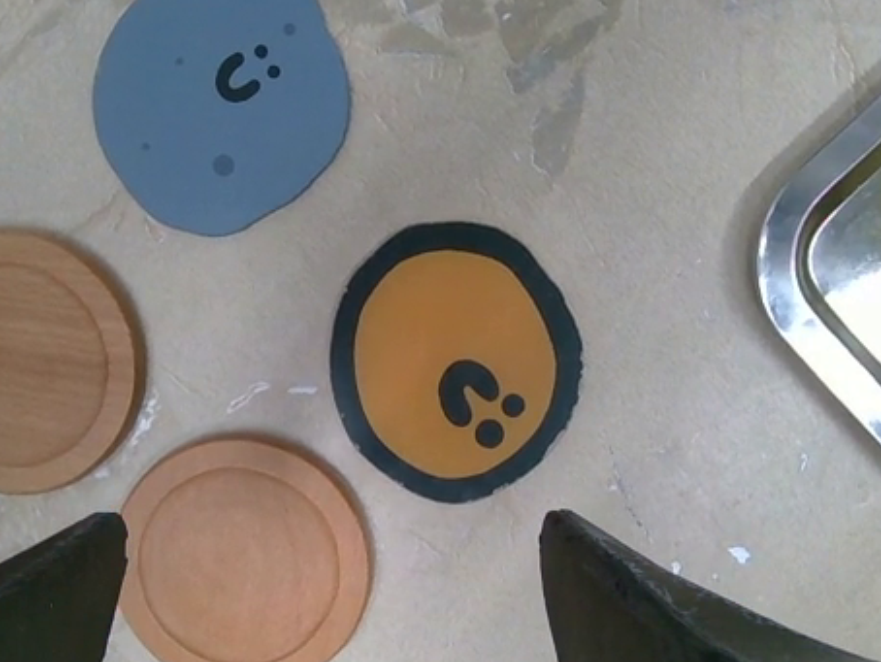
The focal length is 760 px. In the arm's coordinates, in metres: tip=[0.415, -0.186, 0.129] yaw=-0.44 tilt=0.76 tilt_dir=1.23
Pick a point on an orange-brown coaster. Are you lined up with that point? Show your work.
Orange-brown coaster: at (249, 575)
Where the gripper would land, going straight down: (375, 453)
Gap right in the image ≈ -0.043 m
Gap up in the image ≈ -0.042 m
Image right, in the arm's axes = (cos(yaw), sin(yaw)) = (cos(-0.44), sin(-0.44)) = (0.905, -0.426)
Image up, in the arm's axes = (-sin(yaw), cos(yaw)) = (0.426, 0.905)
Move = gap right × image right + gap up × image up = -0.043 × (0.905, -0.426) + (-0.042) × (0.426, 0.905) = (-0.057, -0.020) m
Goal = tip + move = (0.415, -0.186) + (-0.057, -0.020) = (0.358, -0.206) m
Length of the move = √((-0.057)² + (-0.020)²) = 0.060 m
Lined up (within 0.02 m)? 0.060 ≥ 0.02, so no
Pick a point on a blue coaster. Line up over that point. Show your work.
Blue coaster: at (222, 86)
Where the gripper would land, going straight down: (375, 453)
Gap right in the image ≈ -0.049 m
Gap up in the image ≈ 0.121 m
Image right, in the arm's axes = (cos(yaw), sin(yaw)) = (cos(-0.44), sin(-0.44)) = (0.905, -0.426)
Image up, in the arm's axes = (-sin(yaw), cos(yaw)) = (0.426, 0.905)
Move = gap right × image right + gap up × image up = -0.049 × (0.905, -0.426) + 0.121 × (0.426, 0.905) = (0.007, 0.130) m
Goal = tip + move = (0.415, -0.186) + (0.007, 0.130) = (0.422, -0.056) m
Length of the move = √(0.007² + 0.130²) = 0.130 m
Already lined up (within 0.02 m)? 0.130 ≥ 0.02, so no
